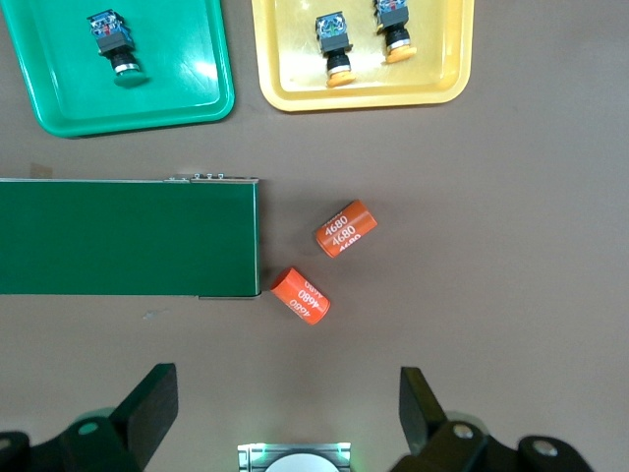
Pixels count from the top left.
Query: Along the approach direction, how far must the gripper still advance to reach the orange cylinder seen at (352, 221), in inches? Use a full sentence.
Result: For the fingertips to be even with the orange cylinder seen at (352, 221), the arm must advance 14.2 in.
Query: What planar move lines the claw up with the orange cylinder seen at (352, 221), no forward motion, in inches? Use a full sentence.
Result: Along its own axes, the gripper should go toward the orange cylinder seen at (352, 221) by 2.4 in to the right and 1.6 in up.
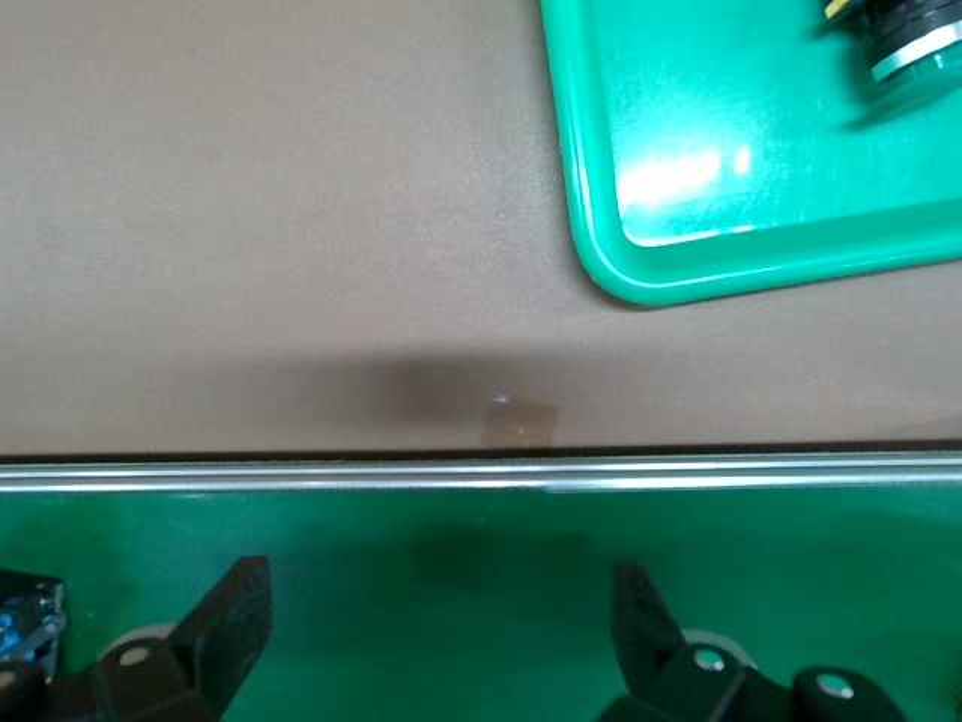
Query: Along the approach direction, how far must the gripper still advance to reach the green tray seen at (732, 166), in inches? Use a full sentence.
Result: For the fingertips to be even with the green tray seen at (732, 166), the arm must advance 3.0 in.
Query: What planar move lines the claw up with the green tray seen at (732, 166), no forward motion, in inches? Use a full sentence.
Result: Along its own axes, the gripper should go toward the green tray seen at (732, 166) by 4.2 in to the right and 5.1 in up.
